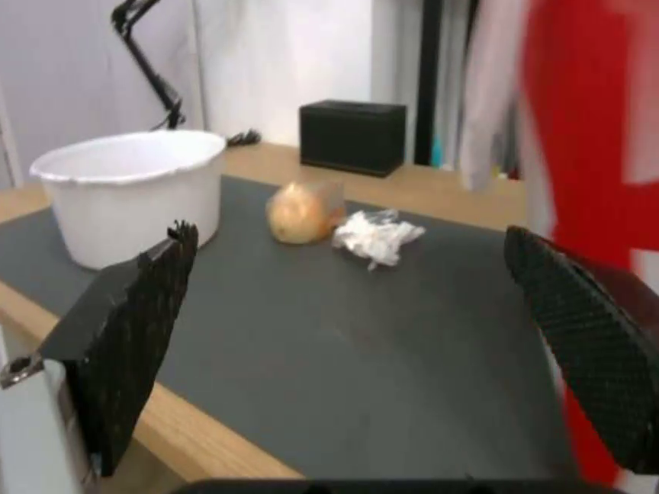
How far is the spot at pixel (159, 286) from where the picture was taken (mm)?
98
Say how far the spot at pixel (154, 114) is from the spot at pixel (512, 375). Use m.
1.197
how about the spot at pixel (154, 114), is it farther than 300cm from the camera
No.
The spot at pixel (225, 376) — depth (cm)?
31.9
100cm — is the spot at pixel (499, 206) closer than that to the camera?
Yes.
